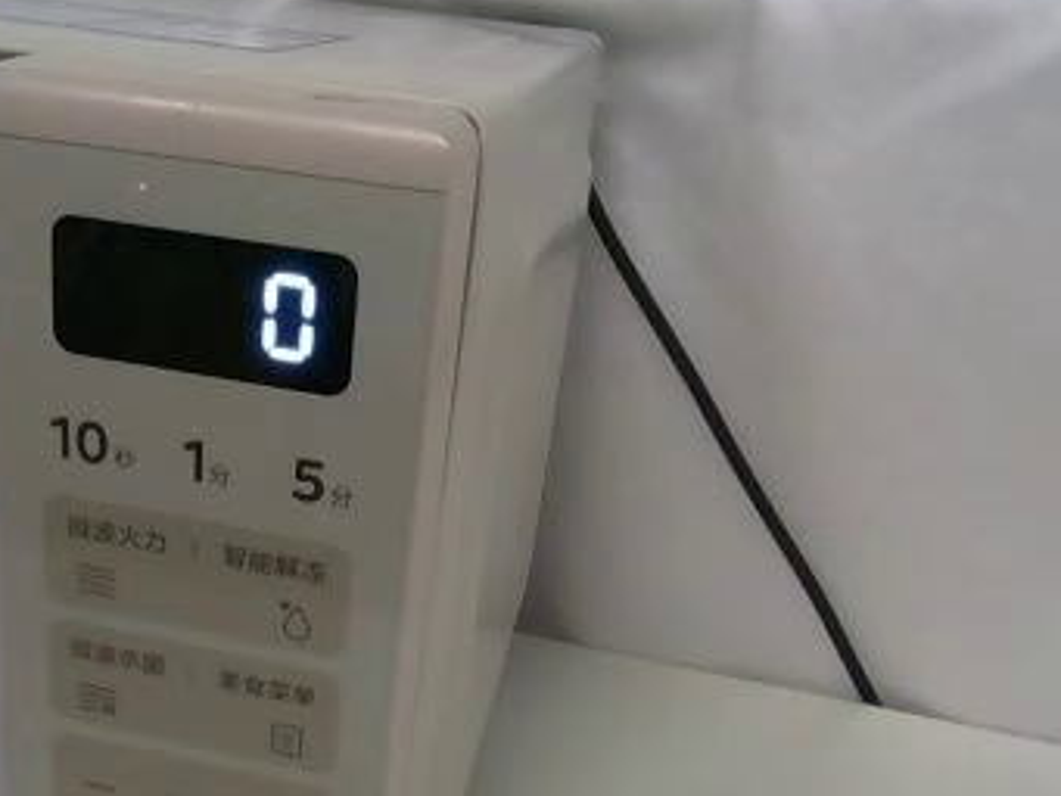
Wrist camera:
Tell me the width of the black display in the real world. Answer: The width of the black display is 1 in.
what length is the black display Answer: The longest side of the black display is approximately 2 in.
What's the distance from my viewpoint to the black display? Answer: From the viewpoint of this photo, the black display is 8 in away.
